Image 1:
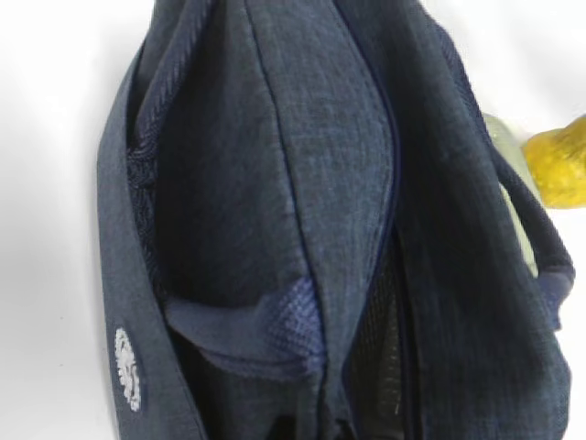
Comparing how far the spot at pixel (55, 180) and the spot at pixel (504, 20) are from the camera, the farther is the spot at pixel (504, 20).
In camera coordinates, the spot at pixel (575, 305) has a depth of 40 cm.
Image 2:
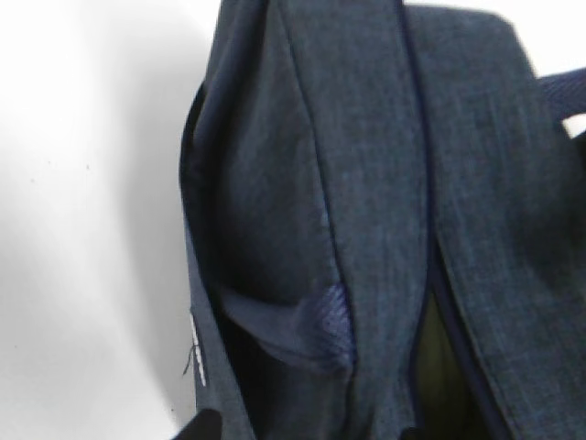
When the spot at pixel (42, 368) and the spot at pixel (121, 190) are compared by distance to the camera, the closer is the spot at pixel (42, 368).
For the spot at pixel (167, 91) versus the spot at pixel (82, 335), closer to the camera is the spot at pixel (82, 335).
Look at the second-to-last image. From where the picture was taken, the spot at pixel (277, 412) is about 11 cm away.
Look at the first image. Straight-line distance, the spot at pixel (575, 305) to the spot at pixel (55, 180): 43 cm.
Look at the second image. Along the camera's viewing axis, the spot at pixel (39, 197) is 33 cm out.
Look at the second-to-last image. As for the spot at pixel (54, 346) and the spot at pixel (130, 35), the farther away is the spot at pixel (130, 35).
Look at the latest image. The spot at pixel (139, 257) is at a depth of 33 cm.
